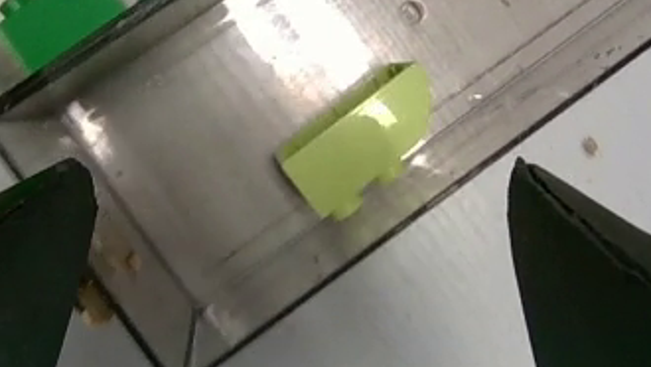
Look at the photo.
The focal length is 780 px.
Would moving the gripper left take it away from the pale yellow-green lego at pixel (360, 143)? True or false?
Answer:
True.
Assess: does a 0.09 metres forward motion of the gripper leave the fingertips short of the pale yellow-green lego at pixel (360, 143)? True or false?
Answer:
False.
